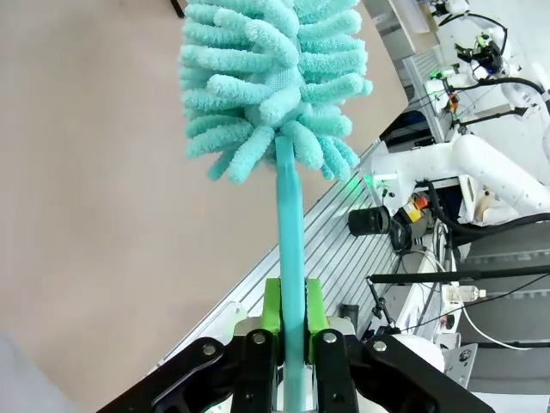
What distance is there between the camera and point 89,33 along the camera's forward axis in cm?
30.1

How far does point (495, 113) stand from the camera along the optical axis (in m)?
1.851

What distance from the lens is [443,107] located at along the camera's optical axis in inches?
68.80

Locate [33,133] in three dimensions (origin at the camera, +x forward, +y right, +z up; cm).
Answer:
(25.7, -26.0, 8.3)

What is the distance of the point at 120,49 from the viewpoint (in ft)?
1.091

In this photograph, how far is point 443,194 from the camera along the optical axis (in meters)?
2.144

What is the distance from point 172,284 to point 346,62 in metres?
0.324

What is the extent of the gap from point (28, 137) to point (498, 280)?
3.593m

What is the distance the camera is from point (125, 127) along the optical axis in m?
0.336

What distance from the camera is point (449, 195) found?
2.117 metres

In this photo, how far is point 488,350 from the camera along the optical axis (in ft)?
6.777

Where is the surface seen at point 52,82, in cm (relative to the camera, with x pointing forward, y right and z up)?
(27.1, -25.6, 14.8)

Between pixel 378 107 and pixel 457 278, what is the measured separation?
50.1 cm

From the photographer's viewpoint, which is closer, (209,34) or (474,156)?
(209,34)

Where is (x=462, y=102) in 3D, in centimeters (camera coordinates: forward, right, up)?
(217.9, 156.8, 90.9)

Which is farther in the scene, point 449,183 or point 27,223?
point 449,183

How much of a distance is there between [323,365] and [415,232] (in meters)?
1.159

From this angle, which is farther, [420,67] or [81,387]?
[420,67]

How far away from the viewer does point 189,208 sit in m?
0.389

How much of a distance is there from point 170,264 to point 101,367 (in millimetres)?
152

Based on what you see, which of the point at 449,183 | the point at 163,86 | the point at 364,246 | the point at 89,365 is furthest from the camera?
the point at 449,183

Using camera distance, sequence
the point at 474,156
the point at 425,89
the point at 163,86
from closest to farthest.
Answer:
the point at 163,86 < the point at 474,156 < the point at 425,89

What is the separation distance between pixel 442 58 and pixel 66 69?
9.723 feet
